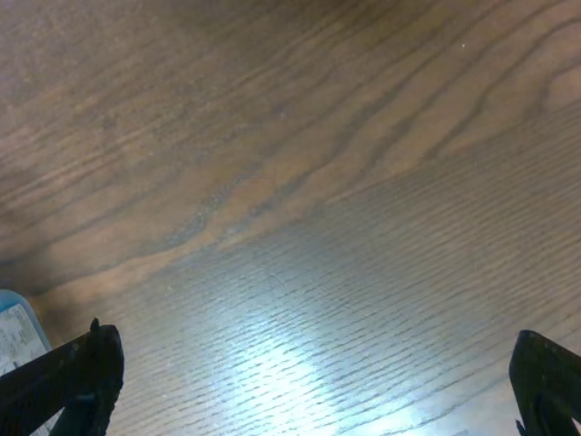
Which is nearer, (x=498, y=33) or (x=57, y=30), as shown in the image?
(x=498, y=33)

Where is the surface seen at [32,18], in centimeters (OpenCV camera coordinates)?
(-15.7, -12.2, 24.8)

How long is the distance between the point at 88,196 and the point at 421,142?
0.214m

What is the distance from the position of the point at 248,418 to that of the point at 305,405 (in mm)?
41

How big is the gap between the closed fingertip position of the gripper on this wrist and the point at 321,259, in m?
0.159

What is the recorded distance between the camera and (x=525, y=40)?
223mm

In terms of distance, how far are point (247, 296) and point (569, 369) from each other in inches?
8.14

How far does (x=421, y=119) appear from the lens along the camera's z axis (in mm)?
235

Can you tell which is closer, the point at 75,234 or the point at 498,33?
the point at 498,33

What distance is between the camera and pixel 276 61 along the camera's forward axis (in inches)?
9.38

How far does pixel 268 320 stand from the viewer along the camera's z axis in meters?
0.261

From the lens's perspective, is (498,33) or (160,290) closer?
(498,33)

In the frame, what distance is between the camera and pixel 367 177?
0.797ft

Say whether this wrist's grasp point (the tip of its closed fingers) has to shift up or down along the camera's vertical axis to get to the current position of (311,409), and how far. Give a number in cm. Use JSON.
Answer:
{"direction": "down", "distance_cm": 9.7}

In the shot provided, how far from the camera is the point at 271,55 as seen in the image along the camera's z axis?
238 millimetres

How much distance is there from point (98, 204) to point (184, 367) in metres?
0.122

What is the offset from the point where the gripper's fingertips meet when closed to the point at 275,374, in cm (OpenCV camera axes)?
(-1.6, 7.1, 17.1)

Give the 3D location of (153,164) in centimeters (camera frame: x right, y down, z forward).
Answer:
(-8.6, -3.4, 25.4)

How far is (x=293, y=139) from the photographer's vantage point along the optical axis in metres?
0.244

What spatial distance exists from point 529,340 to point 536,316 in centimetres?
19.6

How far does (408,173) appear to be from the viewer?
0.788 feet

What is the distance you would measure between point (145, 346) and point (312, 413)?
0.122 m

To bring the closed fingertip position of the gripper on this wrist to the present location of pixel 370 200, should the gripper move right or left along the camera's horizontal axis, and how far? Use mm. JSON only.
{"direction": "right", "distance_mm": 45}

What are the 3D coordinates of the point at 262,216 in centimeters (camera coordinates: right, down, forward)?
(-1.8, -0.1, 25.2)

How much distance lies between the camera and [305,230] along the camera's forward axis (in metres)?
0.251
